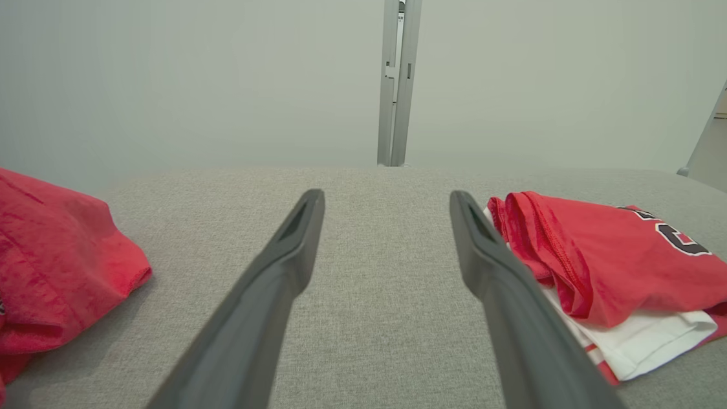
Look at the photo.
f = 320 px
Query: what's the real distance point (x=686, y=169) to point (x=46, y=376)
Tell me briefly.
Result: Best guess: 1455 mm.
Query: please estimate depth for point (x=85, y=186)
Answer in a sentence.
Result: Point (x=85, y=186) sits about 829 mm away.
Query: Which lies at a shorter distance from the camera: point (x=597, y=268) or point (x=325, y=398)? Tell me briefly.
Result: Going with point (x=325, y=398).
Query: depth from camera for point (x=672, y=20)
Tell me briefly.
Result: Approximately 702 mm.
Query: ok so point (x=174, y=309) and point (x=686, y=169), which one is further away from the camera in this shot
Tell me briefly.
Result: Probably point (x=686, y=169).
